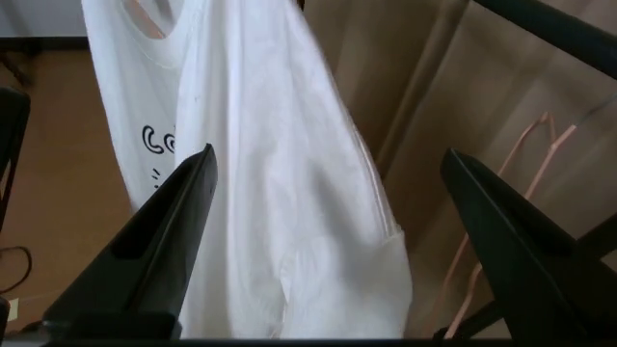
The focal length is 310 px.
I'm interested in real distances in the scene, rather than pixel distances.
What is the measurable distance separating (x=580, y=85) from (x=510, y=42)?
11.6 centimetres

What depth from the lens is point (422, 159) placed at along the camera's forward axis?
2.353 ft

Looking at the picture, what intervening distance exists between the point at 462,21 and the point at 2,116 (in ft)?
2.423

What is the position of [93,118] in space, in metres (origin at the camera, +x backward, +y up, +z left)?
(-1.626, 0.290, 1.136)

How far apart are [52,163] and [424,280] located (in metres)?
1.641

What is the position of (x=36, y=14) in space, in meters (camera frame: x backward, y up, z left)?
(-1.777, 0.922, 1.579)

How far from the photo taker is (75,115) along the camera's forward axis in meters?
1.621

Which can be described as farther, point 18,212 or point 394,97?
point 18,212

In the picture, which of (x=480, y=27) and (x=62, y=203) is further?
(x=62, y=203)

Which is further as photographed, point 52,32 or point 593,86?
point 52,32

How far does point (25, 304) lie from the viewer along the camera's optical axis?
3.341ft

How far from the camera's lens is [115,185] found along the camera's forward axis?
4.533ft

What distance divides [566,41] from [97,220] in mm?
1508

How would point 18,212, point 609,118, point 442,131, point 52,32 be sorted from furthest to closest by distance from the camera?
point 52,32 > point 18,212 > point 442,131 > point 609,118

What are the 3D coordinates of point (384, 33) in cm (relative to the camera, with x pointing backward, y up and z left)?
(-69.4, 31.5, -17.7)

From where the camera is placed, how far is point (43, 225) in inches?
47.66

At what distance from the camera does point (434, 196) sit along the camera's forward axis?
712mm

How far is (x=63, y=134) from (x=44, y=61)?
732 millimetres

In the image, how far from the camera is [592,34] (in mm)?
244

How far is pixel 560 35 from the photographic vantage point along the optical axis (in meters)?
0.260

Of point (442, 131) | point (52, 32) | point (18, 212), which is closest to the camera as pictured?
point (442, 131)

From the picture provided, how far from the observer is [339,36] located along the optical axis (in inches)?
33.21
